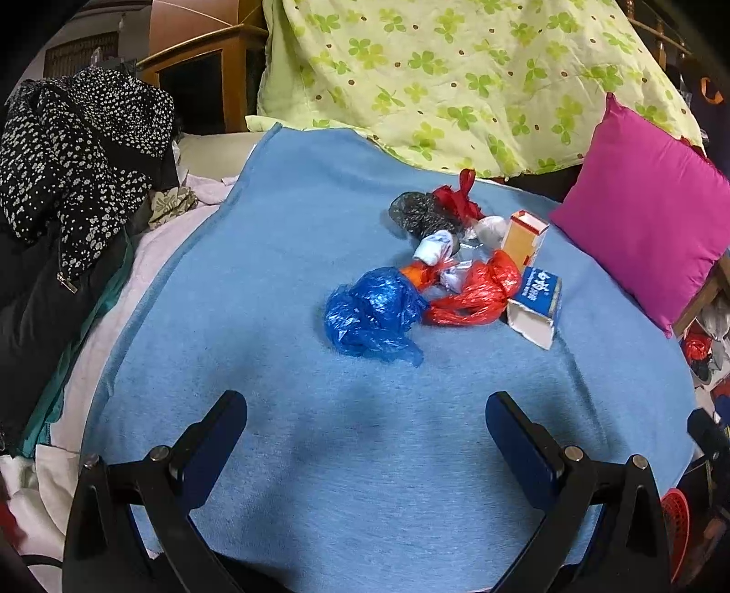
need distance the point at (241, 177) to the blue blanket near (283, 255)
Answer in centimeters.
29 cm.
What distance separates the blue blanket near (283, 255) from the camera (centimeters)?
35 cm.
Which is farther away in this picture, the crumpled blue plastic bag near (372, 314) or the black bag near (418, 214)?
The black bag.
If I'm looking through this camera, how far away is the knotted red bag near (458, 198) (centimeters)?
37 cm.
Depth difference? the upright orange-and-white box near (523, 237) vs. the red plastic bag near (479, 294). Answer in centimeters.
6 cm.
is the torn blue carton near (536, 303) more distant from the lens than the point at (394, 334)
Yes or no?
Yes.
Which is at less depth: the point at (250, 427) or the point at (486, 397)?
The point at (250, 427).
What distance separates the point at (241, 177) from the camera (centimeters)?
49 cm.
